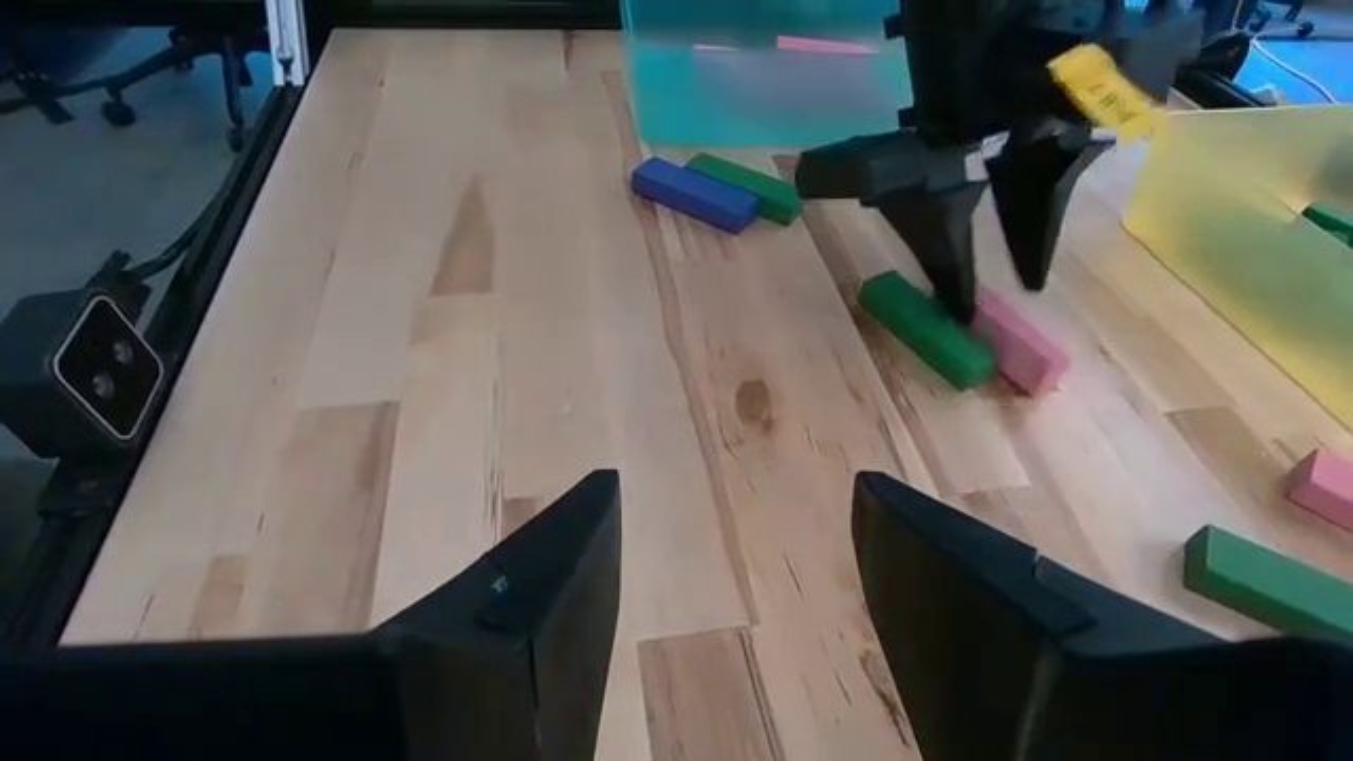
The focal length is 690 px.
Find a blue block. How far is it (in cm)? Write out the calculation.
Position in the image: (673, 187)
Endpoints: (634, 169), (753, 218)
Size in pixels = √((753 − 634)² + (218 − 169)²) = 129 px
Physical size ≈ 7.9 cm
Depth = focal length × physical size / size in pixels = 690 × 7.9 / 129 = 42.3 cm
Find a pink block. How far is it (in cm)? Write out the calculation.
Position in the image: (1030, 360)
Endpoints: (977, 315), (1056, 382)
Size in pixels = √((1056 − 977)² + (382 − 315)²) = 104 px
Physical size ≈ 4.8 cm
Depth = focal length × physical size / size in pixels = 690 × 4.8 / 104 = 31.8 cm
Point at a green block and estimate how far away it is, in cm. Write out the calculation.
Position in the image: (910, 313)
Endpoints: (870, 279), (985, 378)
Size in pixels = √((985 − 870)² + (378 − 279)²) = 152 px
Physical size ≈ 7.7 cm
Depth = focal length × physical size / size in pixels = 690 × 7.7 / 152 = 35.0 cm
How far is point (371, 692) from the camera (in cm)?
3.6
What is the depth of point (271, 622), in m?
0.23
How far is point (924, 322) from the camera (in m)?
0.34
